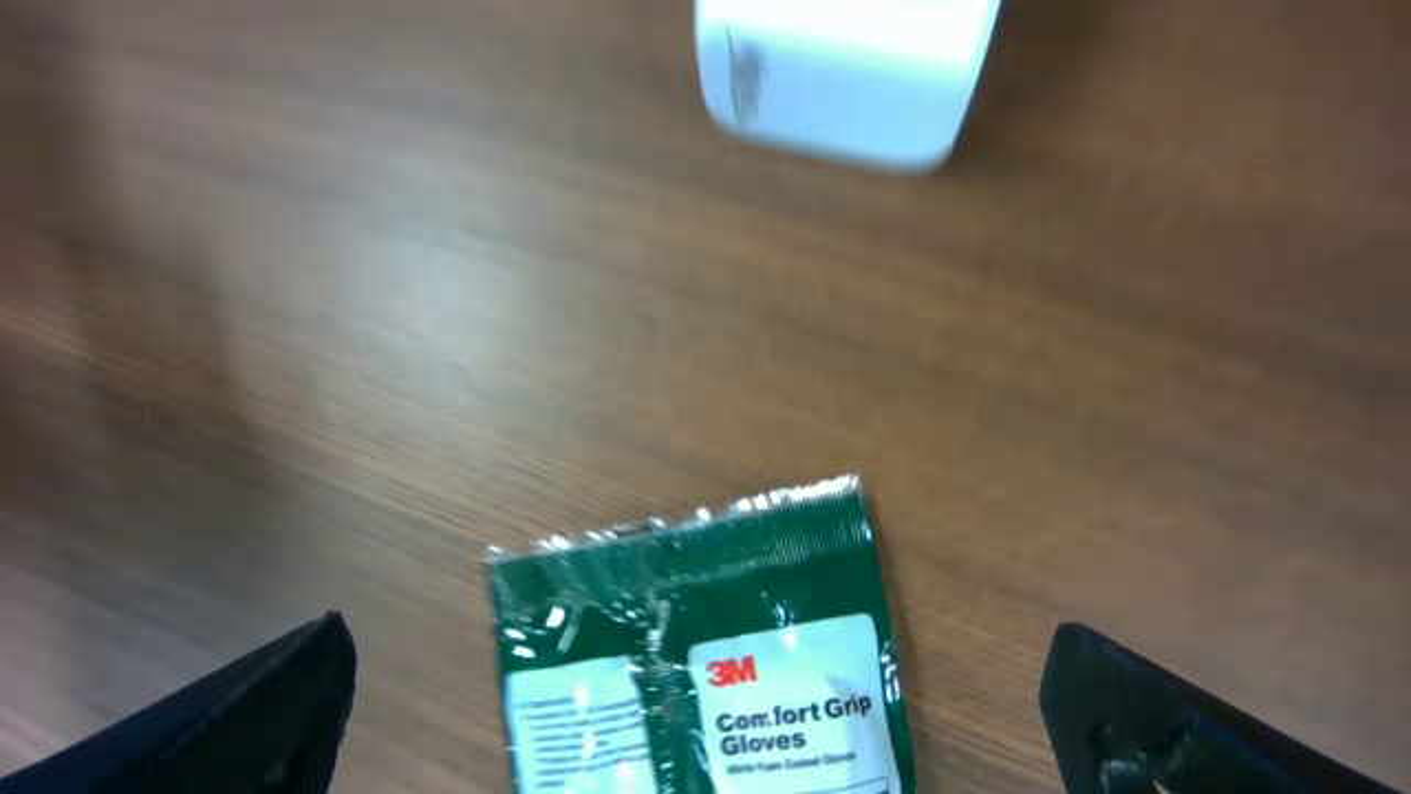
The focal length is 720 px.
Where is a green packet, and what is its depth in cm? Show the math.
Position in the image: (693, 631)
Opposite edges: (503, 691), (891, 632)
Size in the image = sqrt((891 - 503)^2 + (691 - 632)^2) = 392 px
Physical size ≈ 13.3 cm
Depth = focal length * physical size / size in the image = 720 * 13.3 / 392 = 24.4 cm
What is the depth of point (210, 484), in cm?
28.7
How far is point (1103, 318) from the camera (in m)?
0.244
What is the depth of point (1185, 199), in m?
0.245
